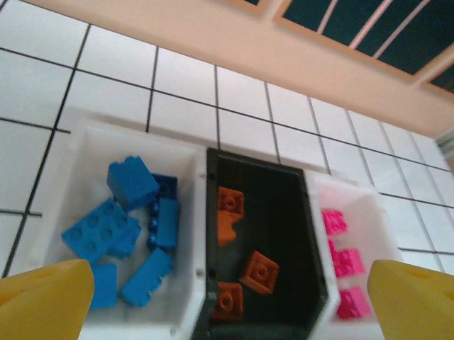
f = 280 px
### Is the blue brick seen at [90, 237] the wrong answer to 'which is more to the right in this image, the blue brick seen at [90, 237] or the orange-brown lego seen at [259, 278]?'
yes

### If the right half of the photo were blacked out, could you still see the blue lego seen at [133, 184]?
yes

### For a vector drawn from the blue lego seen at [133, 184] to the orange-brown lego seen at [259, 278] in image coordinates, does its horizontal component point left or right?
right

